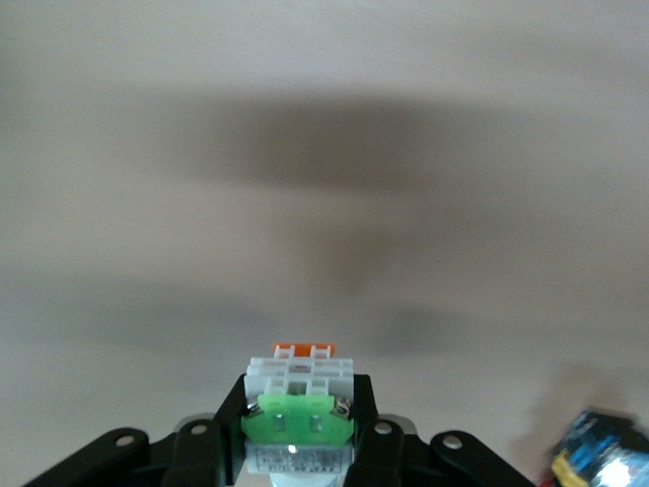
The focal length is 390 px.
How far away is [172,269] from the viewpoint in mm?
178

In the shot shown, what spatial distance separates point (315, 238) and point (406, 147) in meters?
0.053

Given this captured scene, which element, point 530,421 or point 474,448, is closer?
point 474,448

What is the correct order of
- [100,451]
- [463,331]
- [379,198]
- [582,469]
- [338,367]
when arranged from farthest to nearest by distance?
[582,469] > [463,331] > [379,198] > [338,367] > [100,451]

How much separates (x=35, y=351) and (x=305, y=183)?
0.166m

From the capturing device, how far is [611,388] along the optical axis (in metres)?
0.216

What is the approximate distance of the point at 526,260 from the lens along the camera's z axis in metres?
0.178

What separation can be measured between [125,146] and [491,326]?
0.602 ft

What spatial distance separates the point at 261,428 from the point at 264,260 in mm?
76

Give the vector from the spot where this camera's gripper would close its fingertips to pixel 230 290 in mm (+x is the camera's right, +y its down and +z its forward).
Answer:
(-35, -42, 19)

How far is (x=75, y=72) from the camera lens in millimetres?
140

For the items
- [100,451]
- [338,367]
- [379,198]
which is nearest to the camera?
[100,451]

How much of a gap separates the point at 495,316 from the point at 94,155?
0.192m

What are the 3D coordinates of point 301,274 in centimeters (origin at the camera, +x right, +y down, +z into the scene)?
(-1.2, 1.2, 18.0)

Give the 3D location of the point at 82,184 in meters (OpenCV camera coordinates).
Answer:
(-0.100, -0.026, 0.159)

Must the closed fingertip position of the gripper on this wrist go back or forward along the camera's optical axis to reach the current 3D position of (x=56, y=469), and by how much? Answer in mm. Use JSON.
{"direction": "back", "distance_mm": 67}

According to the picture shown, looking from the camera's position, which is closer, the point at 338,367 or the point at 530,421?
the point at 338,367

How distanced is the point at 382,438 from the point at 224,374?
0.398 feet

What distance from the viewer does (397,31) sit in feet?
0.443

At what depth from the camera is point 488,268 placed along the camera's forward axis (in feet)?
0.589

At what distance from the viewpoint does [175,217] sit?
166 millimetres

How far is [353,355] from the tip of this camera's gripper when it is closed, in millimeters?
45

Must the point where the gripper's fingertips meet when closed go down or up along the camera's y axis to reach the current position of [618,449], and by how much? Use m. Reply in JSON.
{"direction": "down", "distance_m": 0.045}

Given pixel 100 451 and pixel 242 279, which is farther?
pixel 242 279

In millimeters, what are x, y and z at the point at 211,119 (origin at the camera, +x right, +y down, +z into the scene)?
(-44, -49, 148)

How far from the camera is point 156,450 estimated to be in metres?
0.112

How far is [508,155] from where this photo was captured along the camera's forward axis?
0.156 metres
